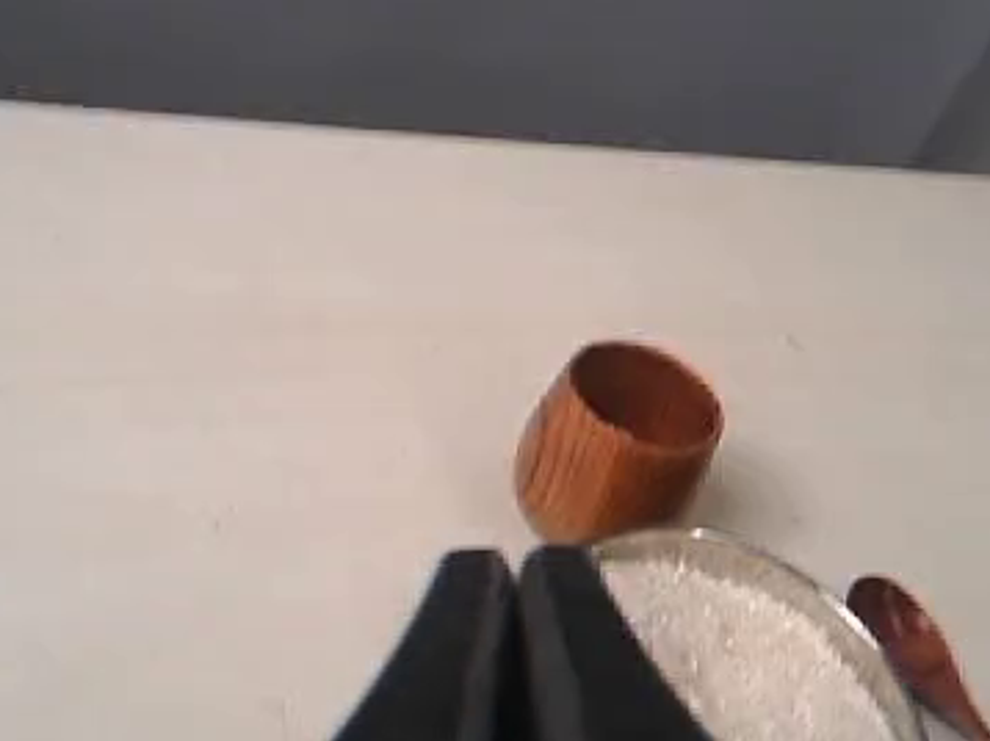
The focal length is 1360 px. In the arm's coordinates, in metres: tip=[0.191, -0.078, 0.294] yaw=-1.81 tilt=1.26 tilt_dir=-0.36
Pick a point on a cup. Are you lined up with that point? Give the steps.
Cup: at (618, 446)
Spot straight below the gripper: below the picture
Gap right in the picture ≈ 0.140 m
Gap up in the picture ≈ 0.296 m
Picture right, in the arm's axes = (cos(yaw), sin(yaw)) = (cos(-1.81), sin(-1.81)) = (-0.237, -0.972)
Picture up, in the arm's axes = (-sin(yaw), cos(yaw)) = (0.972, -0.237)
Move = gap right * picture right + gap up * picture up = 0.140 * (-0.237, -0.972) + 0.296 * (0.972, -0.237) = (0.255, -0.206) m
Goal = tip + move = (0.191, -0.078) + (0.255, -0.206) = (0.446, -0.284) m
Distance to move = sqrt(0.255^2 + (-0.206)^2) = 0.328 m
Lined up (within 0.02 m)? 0.328 >= 0.02, so no
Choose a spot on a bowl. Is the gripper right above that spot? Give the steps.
Bowl: at (703, 551)
Spot straight below the gripper: below the picture
Gap right in the picture ≈ 0.178 m
Gap up in the picture ≈ 0.265 m
Picture right, in the arm's axes = (cos(yaw), sin(yaw)) = (cos(-1.81), sin(-1.81)) = (-0.237, -0.972)
Picture up, in the arm's axes = (-sin(yaw), cos(yaw)) = (0.972, -0.237)
Move = gap right * picture right + gap up * picture up = 0.178 * (-0.237, -0.972) + 0.265 * (0.972, -0.237) = (0.215, -0.236) m
Goal = tip + move = (0.191, -0.078) + (0.215, -0.236) = (0.406, -0.314) m
Distance to move = sqrt(0.215^2 + (-0.236)^2) = 0.319 m
Lined up (within 0.02 m)? 0.319 >= 0.02, so no
